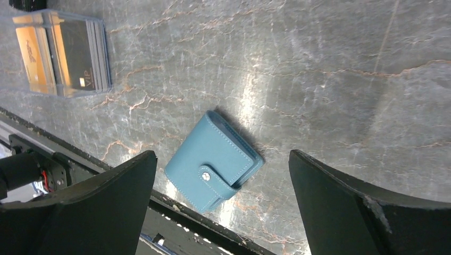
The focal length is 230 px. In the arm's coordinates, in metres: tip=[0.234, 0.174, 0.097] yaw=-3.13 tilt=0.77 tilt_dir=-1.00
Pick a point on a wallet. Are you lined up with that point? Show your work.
Wallet: at (215, 161)
Spot straight below the gripper: (265, 125)
Offset right in the picture ≈ -0.046 m
Offset up in the picture ≈ -0.041 m
Picture right, in the arm's axes = (cos(yaw), sin(yaw)) = (cos(-3.13), sin(-3.13)) = (-1.000, -0.012)
Picture up, in the arm's axes = (-sin(yaw), cos(yaw)) = (0.012, -1.000)
Move = offset right × picture right + offset up × picture up = -0.046 × (-1.000, -0.012) + (-0.041) × (0.012, -1.000) = (0.046, 0.042) m
Target = tip + move = (0.234, 0.174) + (0.046, 0.042) = (0.280, 0.216) m
Distance to move = √(0.046² + 0.042²) = 0.062 m
Lined up (within 0.02 m)? 0.062 ≥ 0.02, so no
